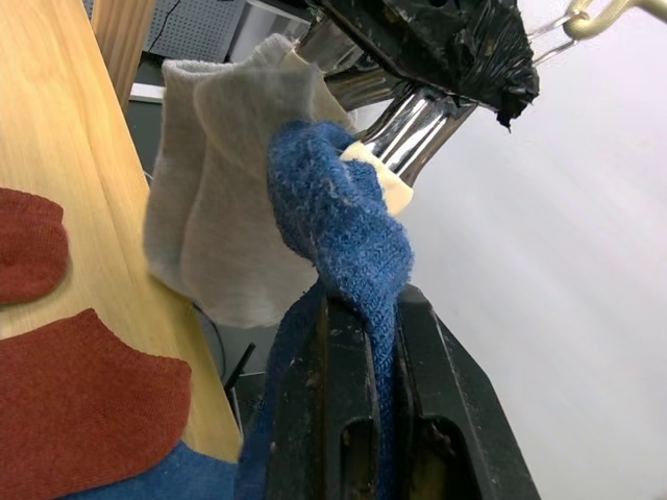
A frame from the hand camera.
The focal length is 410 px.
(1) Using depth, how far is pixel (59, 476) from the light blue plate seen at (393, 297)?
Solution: This photo doesn't show any light blue plate.
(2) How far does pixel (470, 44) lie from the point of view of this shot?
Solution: Around 91 millimetres.
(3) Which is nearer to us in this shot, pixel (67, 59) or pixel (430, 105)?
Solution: Pixel (430, 105), it seems.
